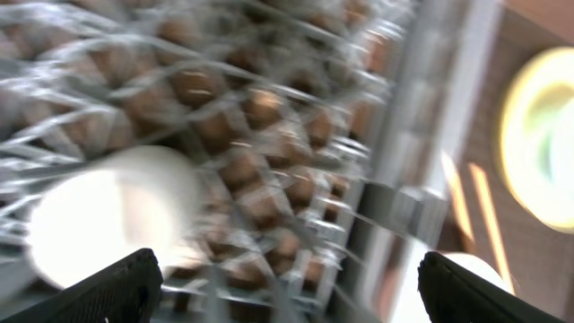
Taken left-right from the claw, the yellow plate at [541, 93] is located 267 mm right.
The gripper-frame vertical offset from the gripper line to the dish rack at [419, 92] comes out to 24 mm up.
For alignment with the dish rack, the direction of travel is right.
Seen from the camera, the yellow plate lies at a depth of 305 mm.
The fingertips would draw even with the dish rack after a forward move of 145 mm.
